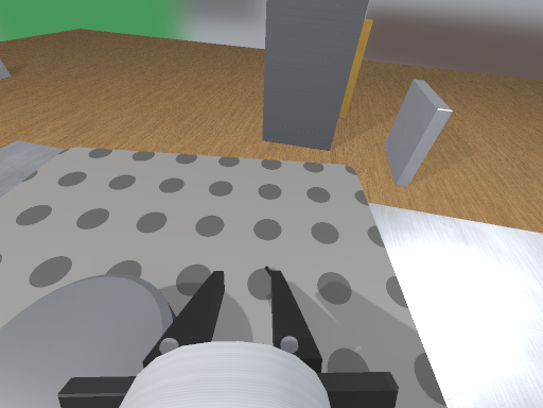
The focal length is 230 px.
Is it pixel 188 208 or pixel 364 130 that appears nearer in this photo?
pixel 188 208

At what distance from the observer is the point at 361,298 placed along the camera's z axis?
0.16 meters

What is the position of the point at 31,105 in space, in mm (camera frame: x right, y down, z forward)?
(-1929, -788, 1852)

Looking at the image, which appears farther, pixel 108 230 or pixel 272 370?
pixel 108 230

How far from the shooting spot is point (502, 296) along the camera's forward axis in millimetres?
172

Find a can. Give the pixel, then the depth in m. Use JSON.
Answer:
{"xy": [80, 337], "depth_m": 0.105}

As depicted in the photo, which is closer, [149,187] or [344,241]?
[344,241]

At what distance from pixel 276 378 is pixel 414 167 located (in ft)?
4.77

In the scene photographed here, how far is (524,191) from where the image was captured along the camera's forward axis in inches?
54.55

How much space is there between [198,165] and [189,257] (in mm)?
124

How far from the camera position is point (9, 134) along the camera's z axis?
1.53 metres

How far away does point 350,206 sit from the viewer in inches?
9.03

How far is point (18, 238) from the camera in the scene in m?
0.18

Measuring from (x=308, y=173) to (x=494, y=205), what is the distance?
1.57 metres

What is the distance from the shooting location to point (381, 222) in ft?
0.72

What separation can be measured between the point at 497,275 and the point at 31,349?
0.30 m

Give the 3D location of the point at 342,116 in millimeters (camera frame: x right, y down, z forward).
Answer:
(611, -759, 1999)

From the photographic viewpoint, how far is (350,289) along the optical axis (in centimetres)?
16.6
